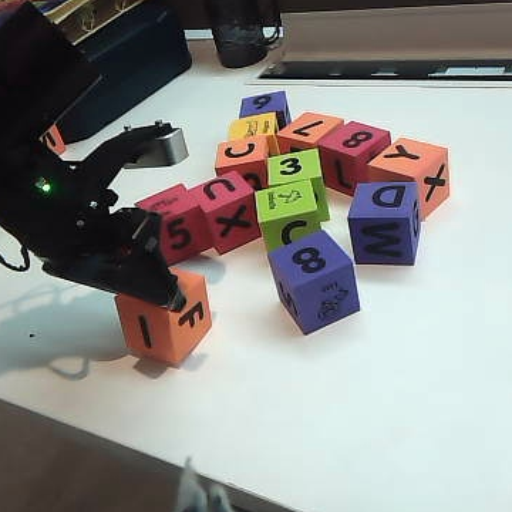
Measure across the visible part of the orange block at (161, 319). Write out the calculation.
True size ≈ 6.8 cm
Opposite edges: (122, 330), (208, 308)
Size in the image = √((208 - 122)² + (330 - 308)²) = 89 px
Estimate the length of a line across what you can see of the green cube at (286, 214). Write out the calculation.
True size ≈ 5.1 cm
Opposite edges: (258, 222), (316, 206)
Size in the image = √((316 - 258)² + (222 - 206)²) = 60 px
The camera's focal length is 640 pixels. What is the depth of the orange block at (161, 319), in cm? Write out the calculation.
Distance = focal length × true size / size in the image = 640 × 6.8 / 89 = 48.9 cm
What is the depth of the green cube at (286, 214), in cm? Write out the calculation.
Distance = focal length × true size / size in the image = 640 × 5.1 / 60 = 54.4 cm
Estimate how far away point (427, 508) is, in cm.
37.2
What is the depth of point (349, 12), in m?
0.878
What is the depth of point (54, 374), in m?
0.527
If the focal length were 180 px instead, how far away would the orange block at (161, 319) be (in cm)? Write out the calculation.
Distance = focal length × true size / size in the image = 180 × 6.8 / 89 = 13.8 cm
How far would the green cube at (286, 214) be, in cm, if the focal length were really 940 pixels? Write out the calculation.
Distance = focal length × true size / size in the image = 940 × 5.1 / 60 = 79.9 cm
